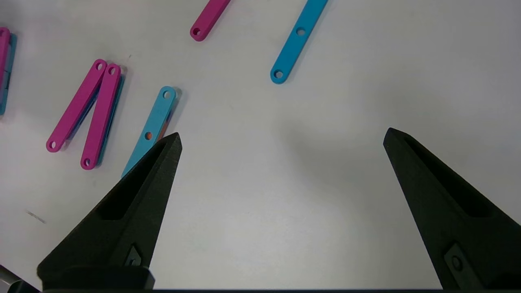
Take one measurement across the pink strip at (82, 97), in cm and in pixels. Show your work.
Real size ~ 12.9 cm
Edges: (50, 151), (104, 61)
Size in the image = sqrt((104 - 50)**2 + (151 - 61)**2) = 105 px
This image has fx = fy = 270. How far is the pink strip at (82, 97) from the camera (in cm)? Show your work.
Depth = focal length * real size / size in the image = 270 * 12.9 / 105 = 33.2 cm
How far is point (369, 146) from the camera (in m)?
0.253
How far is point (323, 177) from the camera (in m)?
0.259
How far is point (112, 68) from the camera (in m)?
0.318
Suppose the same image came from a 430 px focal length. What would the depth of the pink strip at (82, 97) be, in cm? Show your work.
Depth = focal length * real size / size in the image = 430 * 12.9 / 105 = 52.8 cm
